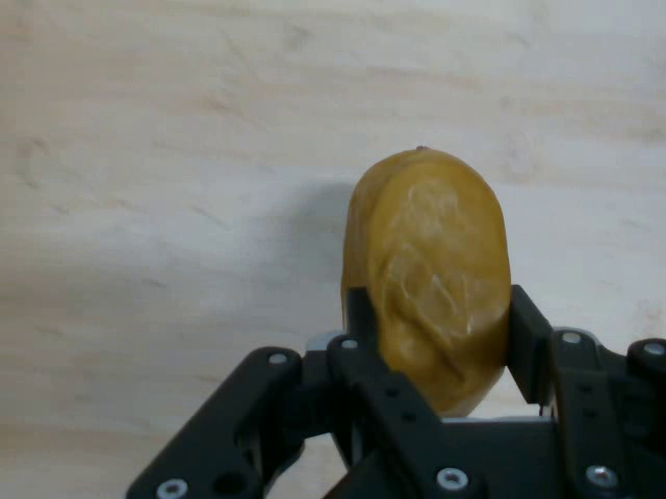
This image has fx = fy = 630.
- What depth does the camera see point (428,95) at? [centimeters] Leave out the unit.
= 29.0
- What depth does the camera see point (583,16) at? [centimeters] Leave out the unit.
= 29.5
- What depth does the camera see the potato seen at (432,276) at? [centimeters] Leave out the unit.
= 17.6
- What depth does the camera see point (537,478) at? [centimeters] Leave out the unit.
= 10.3
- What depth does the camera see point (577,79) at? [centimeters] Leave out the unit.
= 29.2
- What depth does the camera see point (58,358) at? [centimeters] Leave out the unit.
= 27.6
